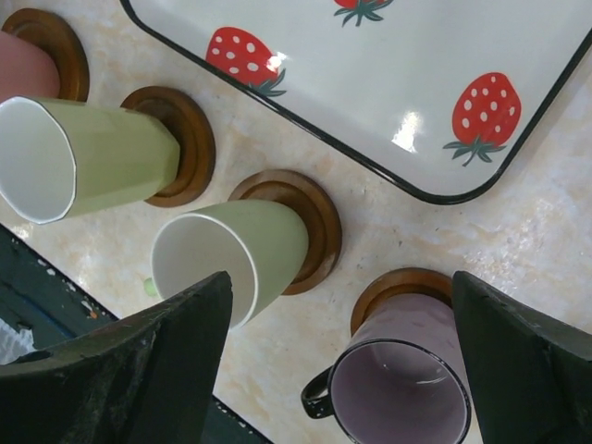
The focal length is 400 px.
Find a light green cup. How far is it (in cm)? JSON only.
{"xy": [82, 159], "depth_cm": 25.5}
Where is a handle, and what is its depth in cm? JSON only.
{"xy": [317, 404], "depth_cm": 27.8}
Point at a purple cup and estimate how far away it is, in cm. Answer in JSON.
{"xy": [393, 383], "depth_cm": 32.3}
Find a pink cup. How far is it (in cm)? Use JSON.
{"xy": [9, 69], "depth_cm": 33.7}
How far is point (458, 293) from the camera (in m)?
0.14
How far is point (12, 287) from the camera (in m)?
0.48
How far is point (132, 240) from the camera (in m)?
0.41
